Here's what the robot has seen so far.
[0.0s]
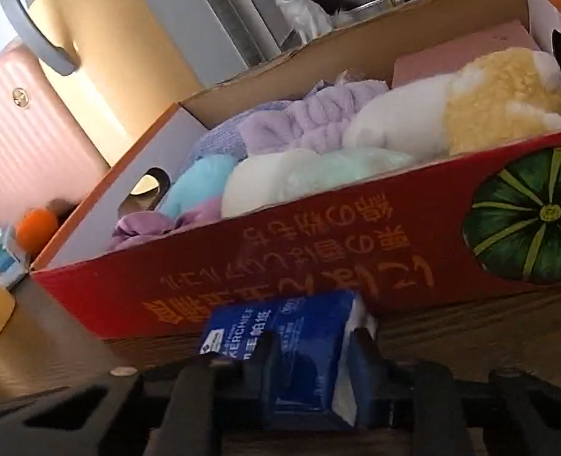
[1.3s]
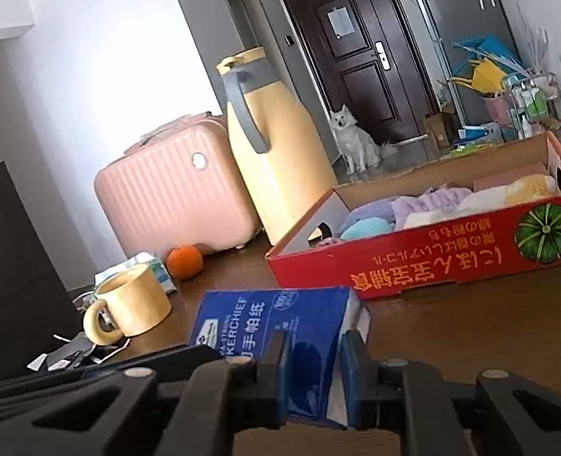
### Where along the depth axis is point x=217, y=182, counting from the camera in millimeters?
789 millimetres

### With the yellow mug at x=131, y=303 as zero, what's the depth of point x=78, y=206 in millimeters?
3146 millimetres

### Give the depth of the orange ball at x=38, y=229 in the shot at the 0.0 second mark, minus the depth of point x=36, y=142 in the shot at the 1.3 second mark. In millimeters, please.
-3118 millimetres

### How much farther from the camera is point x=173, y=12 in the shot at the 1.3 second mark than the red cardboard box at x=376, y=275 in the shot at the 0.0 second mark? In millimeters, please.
2682 millimetres

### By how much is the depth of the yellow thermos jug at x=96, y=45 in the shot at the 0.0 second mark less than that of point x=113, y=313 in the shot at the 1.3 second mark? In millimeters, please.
235 millimetres

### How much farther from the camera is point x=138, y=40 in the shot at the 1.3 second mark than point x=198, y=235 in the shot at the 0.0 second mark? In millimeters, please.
2823 millimetres

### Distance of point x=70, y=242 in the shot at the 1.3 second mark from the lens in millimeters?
3980 millimetres

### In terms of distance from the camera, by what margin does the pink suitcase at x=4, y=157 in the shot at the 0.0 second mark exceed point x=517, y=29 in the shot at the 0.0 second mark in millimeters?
297 millimetres

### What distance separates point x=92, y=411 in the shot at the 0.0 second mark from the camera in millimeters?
86 millimetres

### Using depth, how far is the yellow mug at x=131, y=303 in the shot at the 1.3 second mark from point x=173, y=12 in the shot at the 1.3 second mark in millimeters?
2768 millimetres

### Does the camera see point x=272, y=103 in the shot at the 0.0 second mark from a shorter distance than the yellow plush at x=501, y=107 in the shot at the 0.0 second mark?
no

